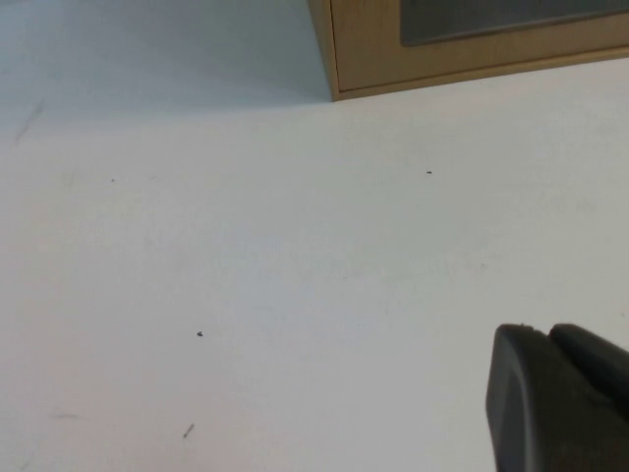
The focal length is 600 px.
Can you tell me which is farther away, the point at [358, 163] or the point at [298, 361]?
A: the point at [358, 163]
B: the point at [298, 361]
A: the point at [358, 163]

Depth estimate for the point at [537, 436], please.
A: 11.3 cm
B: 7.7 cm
B: 7.7 cm

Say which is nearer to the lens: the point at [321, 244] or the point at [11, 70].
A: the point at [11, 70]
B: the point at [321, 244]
B: the point at [321, 244]

